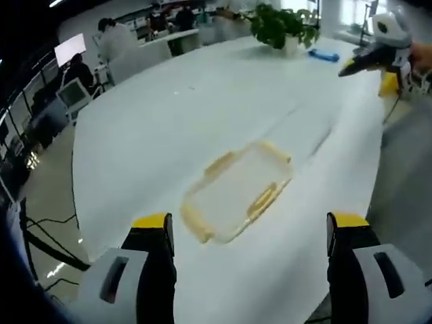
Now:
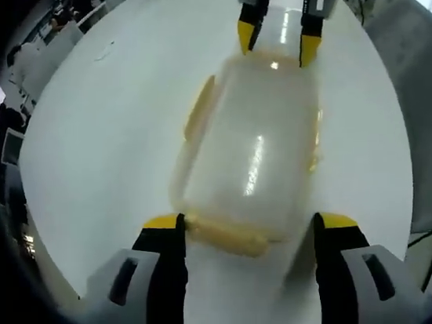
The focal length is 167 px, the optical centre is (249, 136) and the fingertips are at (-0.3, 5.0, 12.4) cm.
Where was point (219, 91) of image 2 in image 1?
[236, 158]
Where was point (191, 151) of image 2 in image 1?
[203, 182]
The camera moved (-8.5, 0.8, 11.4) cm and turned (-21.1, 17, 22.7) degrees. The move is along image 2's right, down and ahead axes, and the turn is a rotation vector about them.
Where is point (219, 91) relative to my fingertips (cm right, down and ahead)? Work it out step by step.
Same point in image 1: (236, 158)
Lens distortion: small
With the camera's turn undone = (236, 158) rotated by (21.1, -17, -22.7) degrees = (181, 110)
Parallax in x = 181 - 219 = -38 px
Pixels from centre = 181 - 249 = -68 px
Depth = (focal length * move right - pixels from centre * move ahead) / parallax = (167 * (-8.5) - (-68) * 11.4) / (-38) = (-1419.5 - (-775.2)) / (-38) = -644.3 / (-38) = 17.0 cm
Right of the camera ~ -3.1 cm
Down from the camera ~ -4.8 cm
From the fingertips = (right, down, depth) - fingertips = (-3.1, -4.8, 17.0) - (-0.3, 5.0, 12.4) = (-2.8, -9.8, 4.6) cm
Would the fingertips close on that exact spot? no
